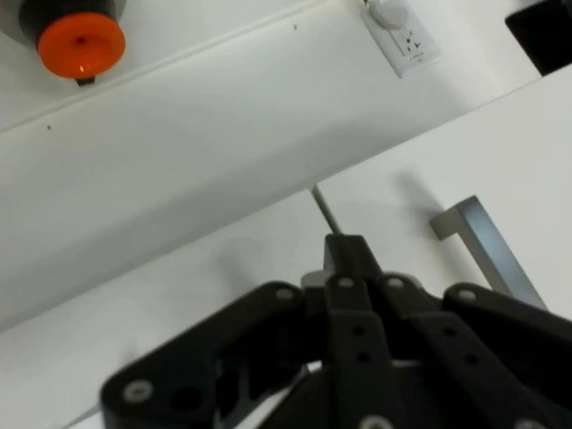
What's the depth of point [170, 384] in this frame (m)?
0.086 m.
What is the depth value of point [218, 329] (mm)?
104 mm.
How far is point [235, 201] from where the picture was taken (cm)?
56.7 cm.
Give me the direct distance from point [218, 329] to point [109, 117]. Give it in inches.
21.7 in.
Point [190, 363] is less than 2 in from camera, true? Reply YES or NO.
NO.
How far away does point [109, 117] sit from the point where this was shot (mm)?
580 mm.
